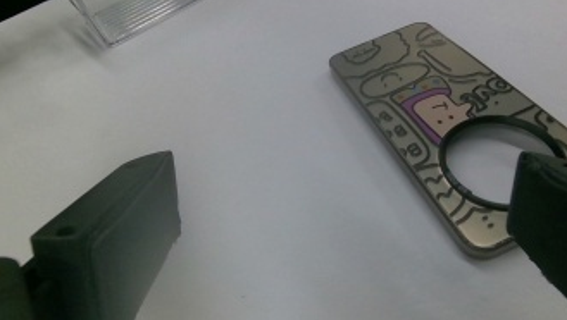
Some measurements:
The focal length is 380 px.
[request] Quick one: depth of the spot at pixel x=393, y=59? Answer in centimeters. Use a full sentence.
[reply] The distance between the lens and the spot at pixel x=393, y=59 is 24 cm.
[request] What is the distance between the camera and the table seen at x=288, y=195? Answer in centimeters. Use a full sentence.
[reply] The table seen at x=288, y=195 sits 21 cm from the camera.
